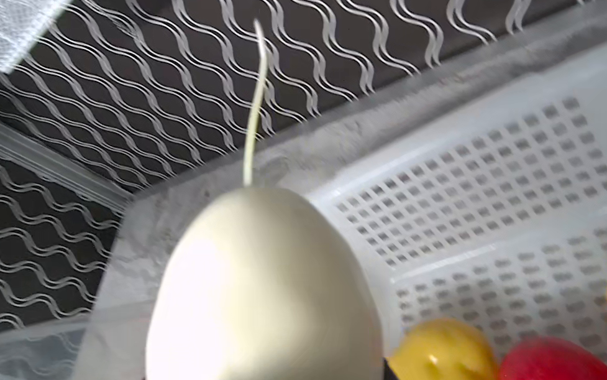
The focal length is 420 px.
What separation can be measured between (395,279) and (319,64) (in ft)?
0.84

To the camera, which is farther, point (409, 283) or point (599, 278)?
point (409, 283)

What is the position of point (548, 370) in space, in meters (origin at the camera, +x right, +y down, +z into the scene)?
(0.123, 0.085, 0.233)

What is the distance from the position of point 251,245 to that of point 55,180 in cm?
81.0

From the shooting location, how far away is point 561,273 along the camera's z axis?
296mm

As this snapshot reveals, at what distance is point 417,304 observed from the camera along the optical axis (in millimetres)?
348

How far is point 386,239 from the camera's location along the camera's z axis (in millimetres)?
341

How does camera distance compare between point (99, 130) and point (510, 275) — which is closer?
point (510, 275)

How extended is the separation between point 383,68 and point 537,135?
253 mm

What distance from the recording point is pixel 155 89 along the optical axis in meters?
0.57

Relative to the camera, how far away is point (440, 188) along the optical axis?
30.1 centimetres

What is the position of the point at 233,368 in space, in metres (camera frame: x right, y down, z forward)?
(-0.013, 0.029, 0.076)

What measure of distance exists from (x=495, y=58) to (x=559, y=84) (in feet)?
0.57

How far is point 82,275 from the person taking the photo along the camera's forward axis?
76.1cm

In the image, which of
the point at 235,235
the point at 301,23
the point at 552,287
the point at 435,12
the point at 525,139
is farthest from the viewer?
the point at 301,23

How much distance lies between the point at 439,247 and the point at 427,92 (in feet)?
0.55

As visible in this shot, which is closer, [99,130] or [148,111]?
[148,111]

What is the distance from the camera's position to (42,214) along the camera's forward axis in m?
0.72

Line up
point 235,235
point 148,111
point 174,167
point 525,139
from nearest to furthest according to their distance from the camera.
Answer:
point 235,235 < point 525,139 < point 148,111 < point 174,167

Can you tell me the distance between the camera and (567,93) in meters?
0.24

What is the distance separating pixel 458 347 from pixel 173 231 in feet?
1.56

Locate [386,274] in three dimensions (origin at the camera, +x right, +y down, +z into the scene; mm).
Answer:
(67, 64, 363)

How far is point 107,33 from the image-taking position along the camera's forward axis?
0.49m
